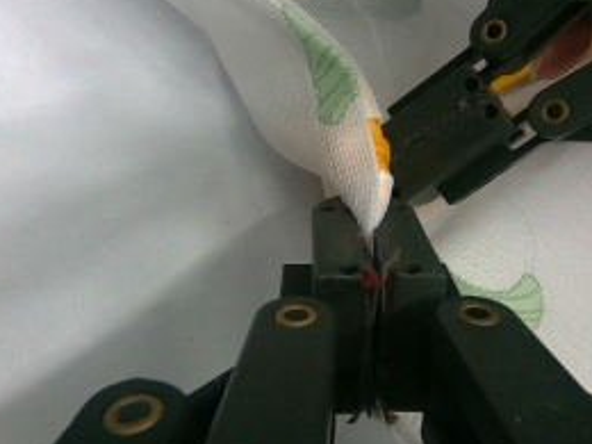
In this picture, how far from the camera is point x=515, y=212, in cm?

15.8cm

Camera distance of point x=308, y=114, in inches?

3.9in

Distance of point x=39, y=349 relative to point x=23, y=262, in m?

0.020m

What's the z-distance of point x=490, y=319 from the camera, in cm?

6.9cm

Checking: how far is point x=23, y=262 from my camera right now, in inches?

4.4in

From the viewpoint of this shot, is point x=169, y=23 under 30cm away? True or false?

true

